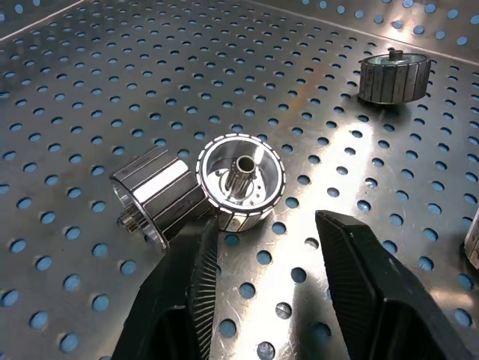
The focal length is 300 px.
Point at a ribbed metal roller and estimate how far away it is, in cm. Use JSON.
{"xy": [394, 78], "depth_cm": 16.6}
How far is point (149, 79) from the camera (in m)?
0.185
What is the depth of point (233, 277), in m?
0.116
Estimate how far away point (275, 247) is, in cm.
12.5
